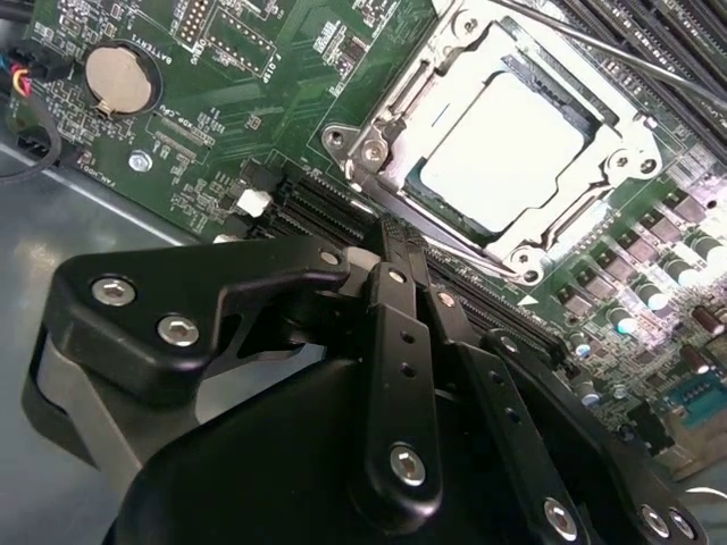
When you look at this picture and think about how far things are from the camera, which would you say is nearer, the spot at <367, 159> or the spot at <301, 334>?
[a] the spot at <367, 159>
[b] the spot at <301, 334>
b
When you look at this picture and think about how far things are from the camera, which would you say is nearer, the cpu cover @ <454, 63> or the spot at <651, 211>?
[a] the spot at <651, 211>
[b] the cpu cover @ <454, 63>
b
From where this photo was taken, how far away is the thin metal locking lever @ <636, 58>?
[a] 7.9cm
[b] 13.7cm
b
What is the direct line distance between the spot at <301, 334> and the thin metal locking lever @ <636, 58>?
[a] 21.1cm
[b] 13.1cm
[c] 33.9cm
[d] 8.1cm
b
How much larger is the depth of the spot at <301, 132> than that of the spot at <165, 277>?
[a] 7.3cm
[b] 3.7cm
a
